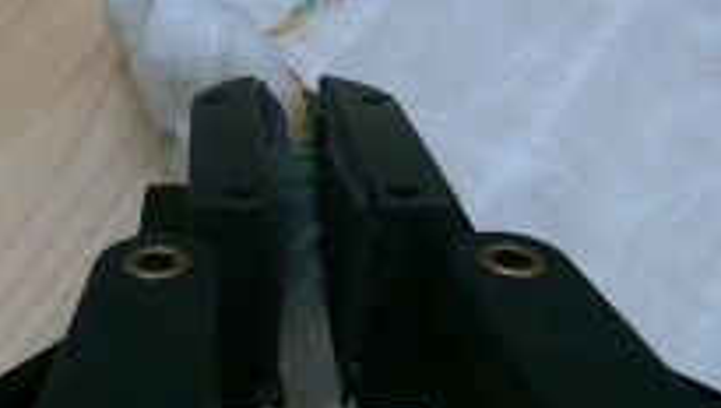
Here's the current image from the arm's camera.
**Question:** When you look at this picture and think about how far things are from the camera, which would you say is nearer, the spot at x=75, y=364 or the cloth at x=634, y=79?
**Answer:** the spot at x=75, y=364

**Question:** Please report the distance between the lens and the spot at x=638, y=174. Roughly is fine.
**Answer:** 17 cm

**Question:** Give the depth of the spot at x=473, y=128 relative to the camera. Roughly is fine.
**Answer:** 17 cm

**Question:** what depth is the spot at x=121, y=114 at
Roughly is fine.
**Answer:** 17 cm

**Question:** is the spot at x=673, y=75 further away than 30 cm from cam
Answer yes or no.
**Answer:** no

